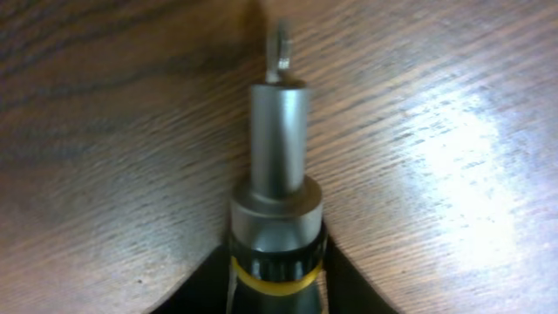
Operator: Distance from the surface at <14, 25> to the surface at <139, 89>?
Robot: 2.9 cm
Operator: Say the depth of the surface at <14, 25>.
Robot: 6.3 cm
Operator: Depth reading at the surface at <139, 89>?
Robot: 7.0 cm
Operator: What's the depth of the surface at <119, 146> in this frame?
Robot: 7.8 cm
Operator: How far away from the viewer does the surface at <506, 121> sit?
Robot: 7.2 cm
